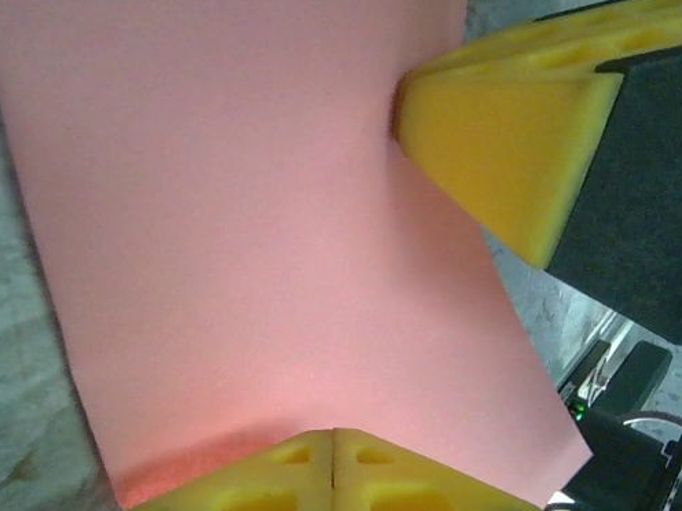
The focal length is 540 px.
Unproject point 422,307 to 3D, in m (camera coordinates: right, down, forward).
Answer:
(0.022, 0.014, 0.144)

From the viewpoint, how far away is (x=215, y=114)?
7.7 cm

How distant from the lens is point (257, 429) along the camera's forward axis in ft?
0.352

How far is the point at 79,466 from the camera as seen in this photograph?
7.9cm

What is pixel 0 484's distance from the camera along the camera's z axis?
7.0 cm

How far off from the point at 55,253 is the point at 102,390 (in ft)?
0.076

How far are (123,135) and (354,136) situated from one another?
0.047 metres

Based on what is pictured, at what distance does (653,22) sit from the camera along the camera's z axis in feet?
0.313

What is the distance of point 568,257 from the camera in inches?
3.76

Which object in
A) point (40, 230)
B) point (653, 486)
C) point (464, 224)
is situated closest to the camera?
point (40, 230)

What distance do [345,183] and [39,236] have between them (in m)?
0.058

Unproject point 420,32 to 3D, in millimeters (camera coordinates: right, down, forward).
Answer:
(16, -45, 108)

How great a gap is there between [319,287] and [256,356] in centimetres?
1.9

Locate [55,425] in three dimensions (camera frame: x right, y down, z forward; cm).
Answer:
(-4.0, 2.4, 7.3)

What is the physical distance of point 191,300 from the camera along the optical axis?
8.5cm

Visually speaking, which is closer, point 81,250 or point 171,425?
point 81,250

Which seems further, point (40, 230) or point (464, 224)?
point (464, 224)

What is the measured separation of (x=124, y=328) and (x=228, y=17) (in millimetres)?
46

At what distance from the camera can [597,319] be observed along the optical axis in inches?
15.82

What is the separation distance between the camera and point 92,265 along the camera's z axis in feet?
0.228

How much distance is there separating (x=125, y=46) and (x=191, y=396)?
0.185 feet

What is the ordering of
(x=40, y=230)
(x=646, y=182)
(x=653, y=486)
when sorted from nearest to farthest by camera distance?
(x=40, y=230) < (x=646, y=182) < (x=653, y=486)

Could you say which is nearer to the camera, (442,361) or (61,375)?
(61,375)
